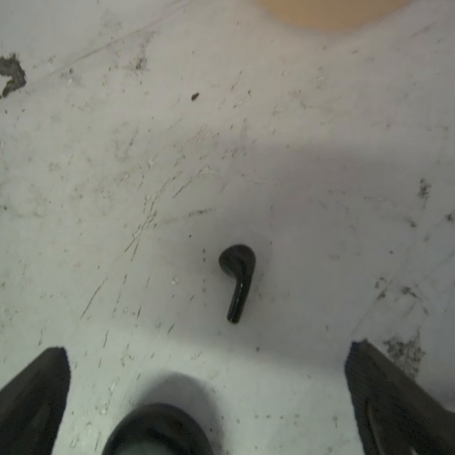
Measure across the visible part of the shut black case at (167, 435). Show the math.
Physical size ≈ 3.9 cm
Opposite edges: (110, 435), (205, 435)
Apparent size = 205 − 110 = 95 px
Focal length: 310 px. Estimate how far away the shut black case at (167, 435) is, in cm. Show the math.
Distance from the camera = focal length × physical size / apparent size = 310 × 3.9 / 95 = 12.7 cm
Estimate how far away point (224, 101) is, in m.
0.163
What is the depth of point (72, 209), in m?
0.169
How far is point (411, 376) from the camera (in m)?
0.126
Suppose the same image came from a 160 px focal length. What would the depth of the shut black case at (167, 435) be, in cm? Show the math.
Distance from the camera = focal length × physical size / apparent size = 160 × 3.9 / 95 = 6.6 cm
